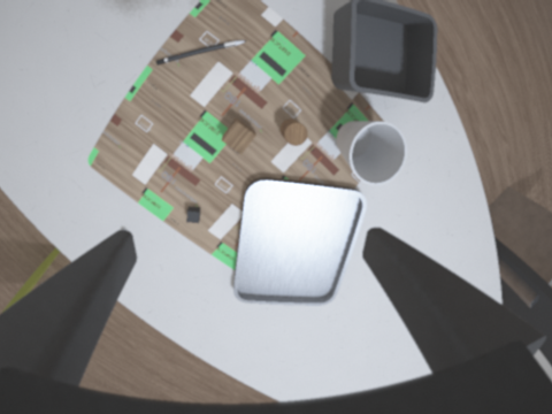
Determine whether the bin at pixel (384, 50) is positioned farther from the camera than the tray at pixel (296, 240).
No
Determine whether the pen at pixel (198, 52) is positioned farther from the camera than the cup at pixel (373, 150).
No
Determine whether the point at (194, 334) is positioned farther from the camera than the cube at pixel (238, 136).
Yes
